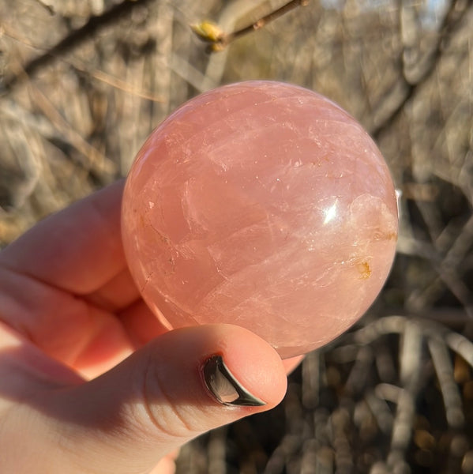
Q1. Does the pink crystal ball at (260, 216) surpass 2 inches in width? True or false?
A1. True

Q2. How far into the scene is the pink crystal ball at (260, 216), counting from the camera? (Unit: inches)
A2. The pink crystal ball at (260, 216) is at a depth of 6.6 inches.

